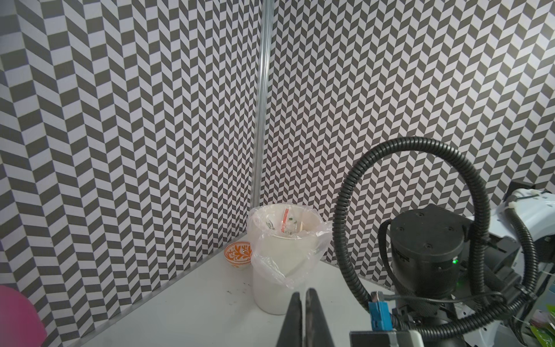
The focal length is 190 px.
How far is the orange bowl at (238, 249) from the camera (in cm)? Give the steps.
Actual span ≈ 8.7 cm
Opposite edges: (237, 241), (237, 268)
Apparent span = 268 − 241 = 27 px
Depth = focal length × actual span ÷ apparent span = 190 × 8.7 ÷ 27 = 61.2 cm
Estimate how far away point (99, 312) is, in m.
0.442
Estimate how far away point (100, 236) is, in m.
0.413
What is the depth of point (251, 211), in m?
0.520
